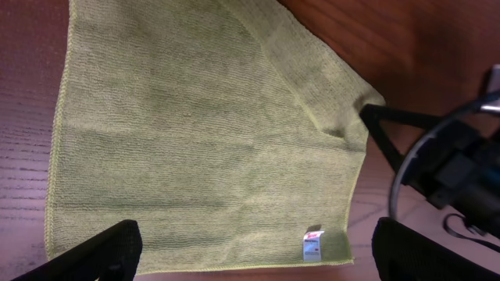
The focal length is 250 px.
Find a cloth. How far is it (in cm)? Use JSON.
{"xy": [208, 139], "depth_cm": 22.7}
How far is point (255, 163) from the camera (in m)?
0.253
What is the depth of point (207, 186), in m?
0.237
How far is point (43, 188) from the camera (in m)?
0.182
